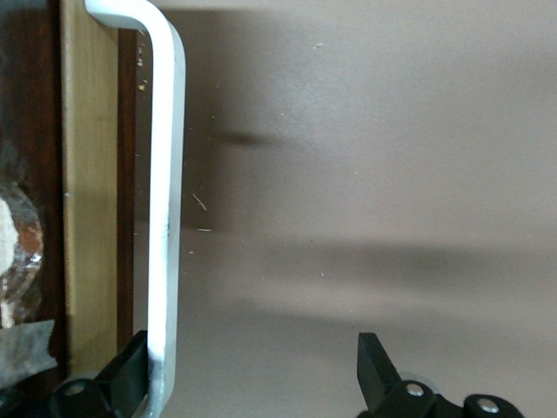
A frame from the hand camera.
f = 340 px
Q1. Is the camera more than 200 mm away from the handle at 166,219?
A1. no

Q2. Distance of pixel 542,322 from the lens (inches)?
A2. 10.0 in

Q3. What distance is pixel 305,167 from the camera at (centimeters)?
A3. 26.1 cm

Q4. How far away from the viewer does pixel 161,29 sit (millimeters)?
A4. 125 mm

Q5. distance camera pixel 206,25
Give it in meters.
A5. 0.254 m

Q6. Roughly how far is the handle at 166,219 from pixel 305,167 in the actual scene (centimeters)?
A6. 15.0 cm

